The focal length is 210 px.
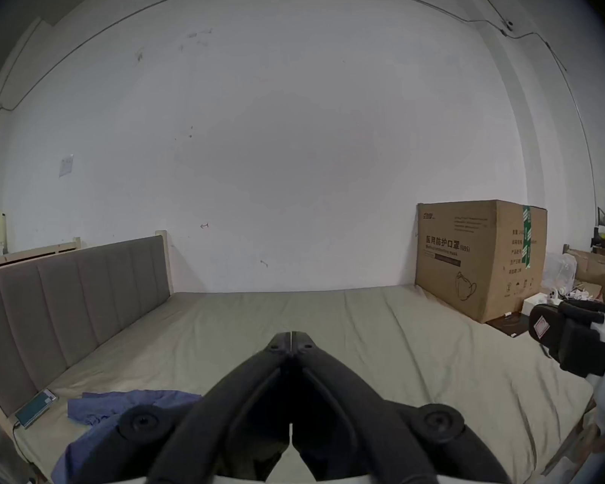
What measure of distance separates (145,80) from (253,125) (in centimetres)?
97.4

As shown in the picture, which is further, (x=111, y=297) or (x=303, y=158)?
(x=303, y=158)

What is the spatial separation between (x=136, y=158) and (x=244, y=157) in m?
0.739

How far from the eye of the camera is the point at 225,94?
3.390ft

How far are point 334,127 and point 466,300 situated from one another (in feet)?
3.653

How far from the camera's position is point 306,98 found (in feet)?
3.518

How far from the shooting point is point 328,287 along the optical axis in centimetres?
120.4

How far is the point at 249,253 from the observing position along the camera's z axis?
3.781 feet

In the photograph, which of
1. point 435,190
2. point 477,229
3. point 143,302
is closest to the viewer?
point 477,229

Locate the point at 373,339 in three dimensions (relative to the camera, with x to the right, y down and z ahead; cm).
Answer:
(24.2, 32.8, 65.6)

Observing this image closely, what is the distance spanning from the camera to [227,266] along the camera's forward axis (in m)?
1.151

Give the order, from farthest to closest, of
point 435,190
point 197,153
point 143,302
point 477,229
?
point 435,190 > point 197,153 > point 143,302 > point 477,229

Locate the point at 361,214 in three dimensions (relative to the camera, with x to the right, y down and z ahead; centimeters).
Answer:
(33.0, -15.6, 117.4)

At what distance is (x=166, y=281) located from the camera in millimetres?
1054

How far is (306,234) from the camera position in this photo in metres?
1.164

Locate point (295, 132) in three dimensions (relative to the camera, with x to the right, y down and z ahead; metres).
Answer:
(-0.030, -0.610, 1.095)

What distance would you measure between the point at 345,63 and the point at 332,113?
16.38 inches

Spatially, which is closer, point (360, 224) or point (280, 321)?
point (280, 321)

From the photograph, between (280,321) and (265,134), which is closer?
(280,321)

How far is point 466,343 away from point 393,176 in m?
0.954

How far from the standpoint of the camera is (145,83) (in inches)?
37.79

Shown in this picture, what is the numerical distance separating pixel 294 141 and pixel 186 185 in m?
0.656

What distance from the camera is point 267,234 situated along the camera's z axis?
3.768ft
